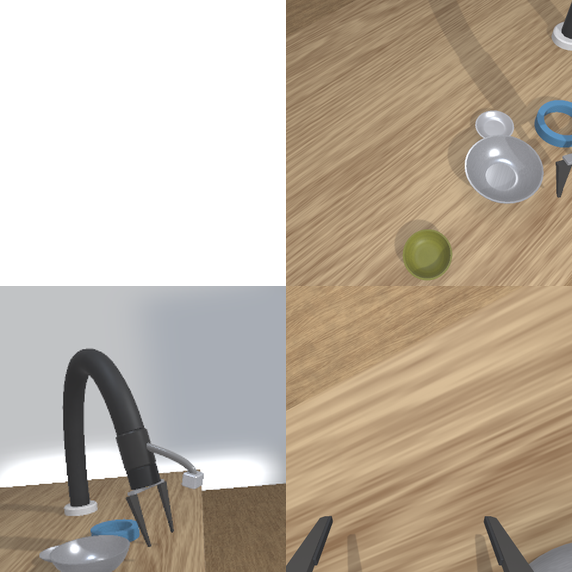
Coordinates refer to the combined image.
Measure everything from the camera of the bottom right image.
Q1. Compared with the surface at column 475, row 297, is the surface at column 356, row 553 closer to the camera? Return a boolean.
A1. true

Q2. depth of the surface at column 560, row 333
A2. about 4.9 in

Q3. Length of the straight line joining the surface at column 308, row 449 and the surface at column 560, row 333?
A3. about 5.9 in

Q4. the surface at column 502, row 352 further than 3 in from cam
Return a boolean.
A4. true

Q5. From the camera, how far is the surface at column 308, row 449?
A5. about 5.1 in

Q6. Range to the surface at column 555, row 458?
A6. about 5.6 in

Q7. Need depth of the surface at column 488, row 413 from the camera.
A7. about 5.2 in

